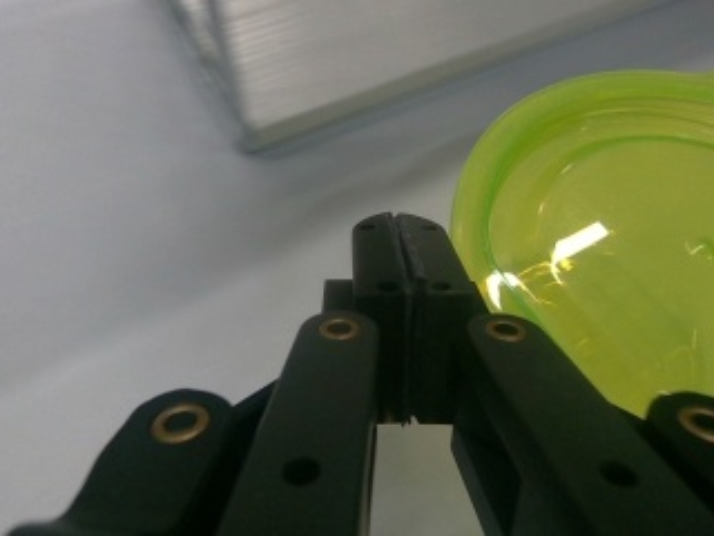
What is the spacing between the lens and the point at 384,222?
0.133 meters

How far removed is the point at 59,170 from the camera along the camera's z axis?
0.181m

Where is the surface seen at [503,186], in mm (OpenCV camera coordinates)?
(52, -29, 171)

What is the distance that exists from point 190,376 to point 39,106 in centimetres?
13.7

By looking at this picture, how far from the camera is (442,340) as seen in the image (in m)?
0.087

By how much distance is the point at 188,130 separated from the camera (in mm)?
192

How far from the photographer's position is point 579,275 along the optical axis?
161 millimetres

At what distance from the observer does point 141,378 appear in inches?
5.65

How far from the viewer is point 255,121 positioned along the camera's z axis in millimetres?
175

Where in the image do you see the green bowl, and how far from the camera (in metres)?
(659, 269), 0.165 metres

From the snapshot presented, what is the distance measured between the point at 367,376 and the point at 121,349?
108mm

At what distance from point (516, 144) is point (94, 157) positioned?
0.157 metres

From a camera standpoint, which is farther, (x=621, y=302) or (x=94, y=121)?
(x=94, y=121)

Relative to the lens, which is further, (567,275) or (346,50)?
(346,50)

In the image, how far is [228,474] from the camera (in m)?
0.061

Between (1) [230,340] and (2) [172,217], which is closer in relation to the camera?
(1) [230,340]

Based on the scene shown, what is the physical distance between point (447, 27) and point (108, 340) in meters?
0.178

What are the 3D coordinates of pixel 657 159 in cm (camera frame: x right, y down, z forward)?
(11.4, -4.1, 18.1)
